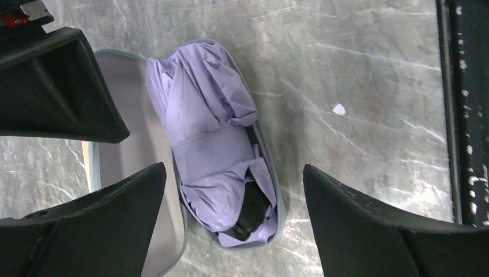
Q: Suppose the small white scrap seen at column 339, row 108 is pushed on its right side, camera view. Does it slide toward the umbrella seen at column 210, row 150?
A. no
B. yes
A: B
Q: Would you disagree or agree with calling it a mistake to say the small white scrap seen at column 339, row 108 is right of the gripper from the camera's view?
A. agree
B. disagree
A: B
